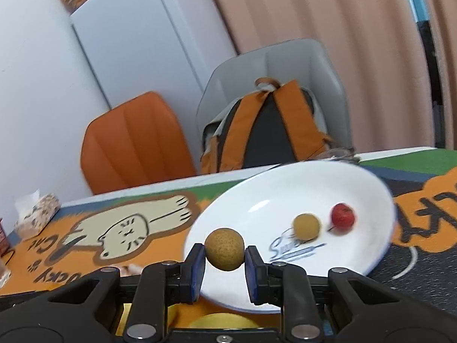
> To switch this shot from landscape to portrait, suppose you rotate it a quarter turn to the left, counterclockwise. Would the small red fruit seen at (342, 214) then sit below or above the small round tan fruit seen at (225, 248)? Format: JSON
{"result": "above"}
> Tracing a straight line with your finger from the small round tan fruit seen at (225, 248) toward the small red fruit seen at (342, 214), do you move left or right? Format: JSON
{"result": "right"}
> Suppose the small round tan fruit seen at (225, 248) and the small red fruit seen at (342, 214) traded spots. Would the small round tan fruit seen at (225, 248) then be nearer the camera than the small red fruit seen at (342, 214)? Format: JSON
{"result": "no"}
